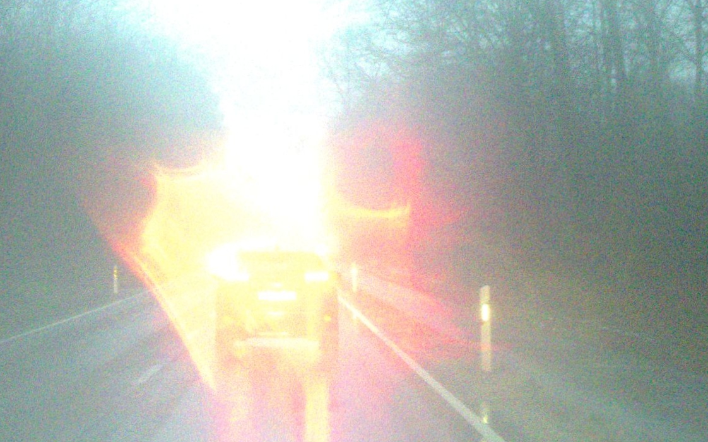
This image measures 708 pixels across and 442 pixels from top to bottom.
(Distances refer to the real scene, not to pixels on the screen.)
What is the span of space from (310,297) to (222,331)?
1292 millimetres

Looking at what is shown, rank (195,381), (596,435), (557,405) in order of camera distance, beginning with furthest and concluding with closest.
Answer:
(195,381) → (557,405) → (596,435)

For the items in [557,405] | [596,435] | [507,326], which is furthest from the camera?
[507,326]

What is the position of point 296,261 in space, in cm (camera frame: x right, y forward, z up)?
(-79, 2953, -55)

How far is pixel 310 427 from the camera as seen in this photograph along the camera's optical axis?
29.4 meters

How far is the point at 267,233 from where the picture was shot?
96.5 feet

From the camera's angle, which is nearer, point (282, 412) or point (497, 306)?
point (497, 306)

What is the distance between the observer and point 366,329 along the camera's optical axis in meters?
29.5

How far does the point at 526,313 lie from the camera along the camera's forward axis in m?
27.0

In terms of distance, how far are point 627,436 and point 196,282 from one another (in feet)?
37.8

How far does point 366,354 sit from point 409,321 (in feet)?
2.49

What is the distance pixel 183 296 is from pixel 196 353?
2.61 ft

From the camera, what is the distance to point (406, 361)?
96.3ft

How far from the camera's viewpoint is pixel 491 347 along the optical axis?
88.1 feet

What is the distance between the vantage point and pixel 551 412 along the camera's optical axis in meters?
20.5

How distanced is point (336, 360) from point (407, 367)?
0.99 meters

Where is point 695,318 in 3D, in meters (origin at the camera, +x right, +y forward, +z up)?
(7.22, 45.83, -2.04)

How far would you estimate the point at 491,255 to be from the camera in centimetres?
2708

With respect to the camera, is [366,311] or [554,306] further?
[366,311]

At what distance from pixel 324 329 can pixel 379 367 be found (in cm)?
92

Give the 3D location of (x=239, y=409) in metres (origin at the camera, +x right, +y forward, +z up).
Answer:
(-1.56, 29.37, -2.55)

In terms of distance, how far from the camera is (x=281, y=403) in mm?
29432

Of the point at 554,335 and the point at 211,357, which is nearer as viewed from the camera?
the point at 554,335
